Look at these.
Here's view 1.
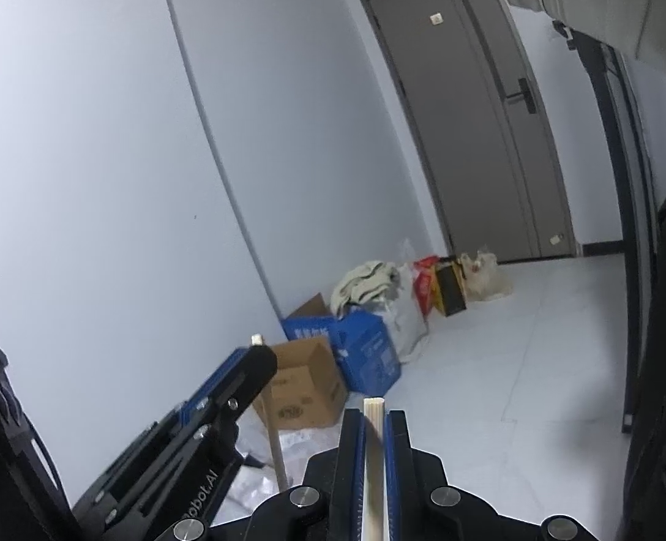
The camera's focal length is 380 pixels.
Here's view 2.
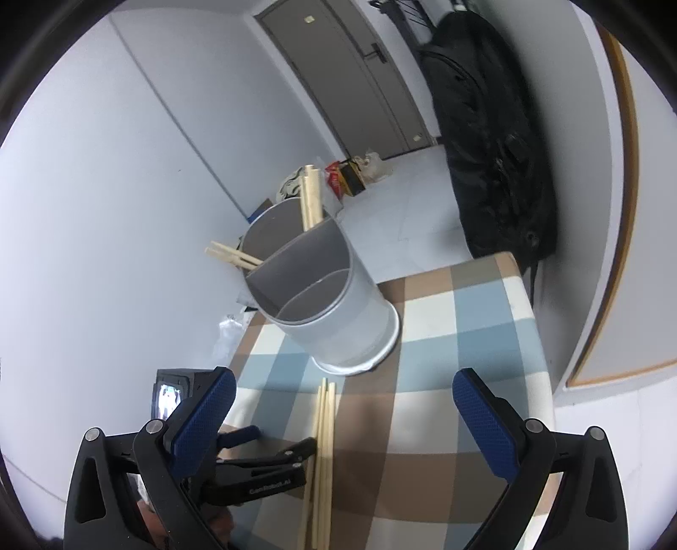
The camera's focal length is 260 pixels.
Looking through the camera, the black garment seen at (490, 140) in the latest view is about 0.24 m away.
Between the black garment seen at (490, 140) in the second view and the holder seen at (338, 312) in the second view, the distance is 0.27 m.
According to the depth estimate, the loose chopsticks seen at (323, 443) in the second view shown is 0.24 m from the camera.
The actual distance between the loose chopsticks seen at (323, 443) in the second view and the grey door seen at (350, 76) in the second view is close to 2.57 m.
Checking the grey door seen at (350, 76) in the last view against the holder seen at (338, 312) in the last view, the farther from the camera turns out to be the grey door.
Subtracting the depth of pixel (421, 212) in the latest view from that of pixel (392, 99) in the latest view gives 0.52 m.
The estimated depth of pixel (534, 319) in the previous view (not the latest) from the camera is 1.47 m.
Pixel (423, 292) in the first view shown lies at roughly 1.80 m from the camera.
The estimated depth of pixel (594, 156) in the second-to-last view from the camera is 1.68 m.
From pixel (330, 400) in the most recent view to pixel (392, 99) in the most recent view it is 2.43 m.
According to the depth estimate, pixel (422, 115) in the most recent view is 1.84 m from the camera.
